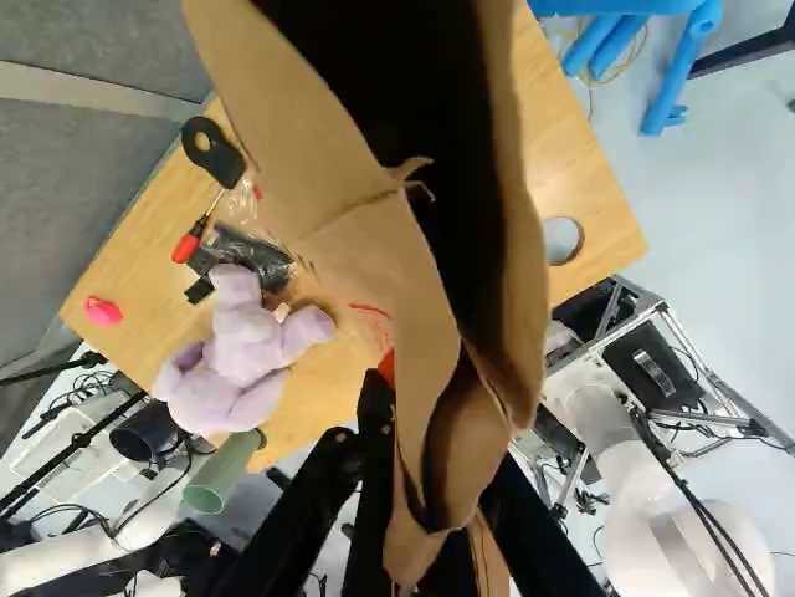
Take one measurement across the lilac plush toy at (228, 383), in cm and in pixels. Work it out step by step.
True span ≈ 22.8 cm
Edge pixels: (202, 433), (267, 311)
Apparent span = sqrt((267 - 202)^2 + (433 - 311)^2) = 138 px
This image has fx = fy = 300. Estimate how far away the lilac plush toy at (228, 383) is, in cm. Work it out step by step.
Depth = focal length * true span / apparent span = 300 * 22.8 / 138 = 49.6 cm
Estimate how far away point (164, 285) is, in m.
0.590
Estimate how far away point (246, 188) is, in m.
0.489
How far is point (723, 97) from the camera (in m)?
0.922
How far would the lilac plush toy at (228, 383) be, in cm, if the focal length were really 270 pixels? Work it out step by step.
Depth = focal length * true span / apparent span = 270 * 22.8 / 138 = 44.6 cm
